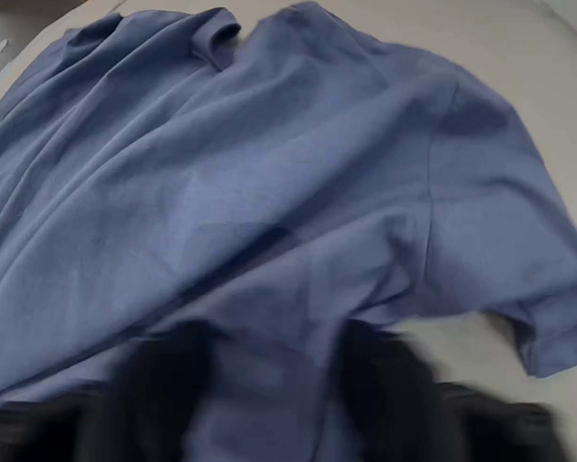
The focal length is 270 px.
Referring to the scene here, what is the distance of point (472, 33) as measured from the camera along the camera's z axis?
242mm

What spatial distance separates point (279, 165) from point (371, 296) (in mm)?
93

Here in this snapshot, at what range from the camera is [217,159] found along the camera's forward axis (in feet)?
0.531

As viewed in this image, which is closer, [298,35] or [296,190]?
[296,190]

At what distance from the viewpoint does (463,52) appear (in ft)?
0.682

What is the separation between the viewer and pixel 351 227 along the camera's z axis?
149 millimetres

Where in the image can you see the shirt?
(255, 185)

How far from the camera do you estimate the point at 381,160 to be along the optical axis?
0.537 ft

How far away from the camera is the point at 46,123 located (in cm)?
18.6

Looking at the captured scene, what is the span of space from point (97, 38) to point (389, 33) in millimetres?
301

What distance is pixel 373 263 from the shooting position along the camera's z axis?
0.145m

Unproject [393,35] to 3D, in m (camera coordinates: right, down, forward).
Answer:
(0.108, -0.187, 0.202)

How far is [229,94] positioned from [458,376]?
0.744 ft

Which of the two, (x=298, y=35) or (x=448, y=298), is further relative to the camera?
(x=298, y=35)

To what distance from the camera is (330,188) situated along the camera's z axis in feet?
0.508

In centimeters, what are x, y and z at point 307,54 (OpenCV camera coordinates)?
(1.9, -14.8, 19.1)

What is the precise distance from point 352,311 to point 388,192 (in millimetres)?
77
